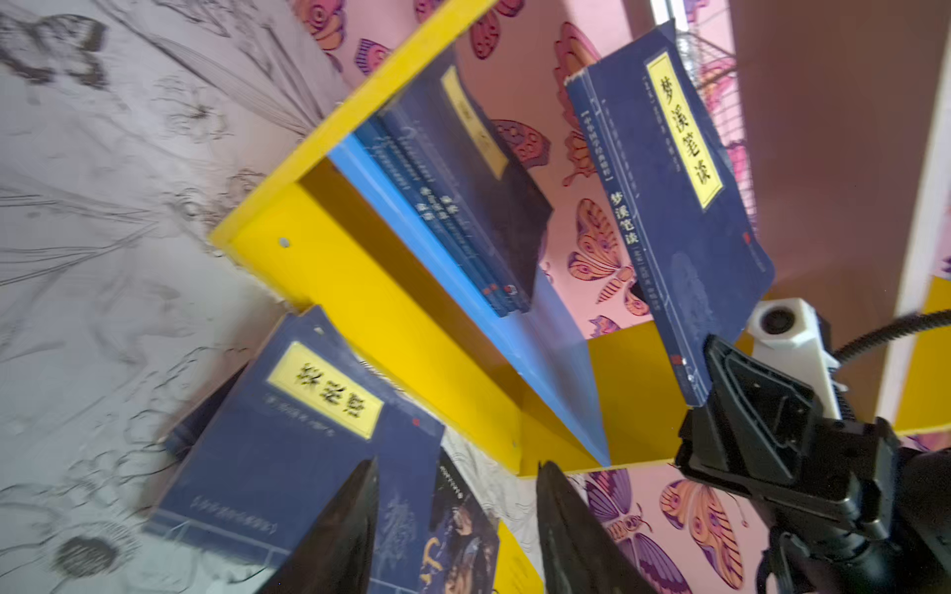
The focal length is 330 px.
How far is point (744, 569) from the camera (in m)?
0.587
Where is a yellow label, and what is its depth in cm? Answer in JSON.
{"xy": [305, 376], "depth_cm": 24.5}
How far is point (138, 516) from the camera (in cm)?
18.0
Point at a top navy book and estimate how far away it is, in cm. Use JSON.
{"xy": [506, 209], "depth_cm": 29.4}
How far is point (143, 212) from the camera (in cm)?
22.7
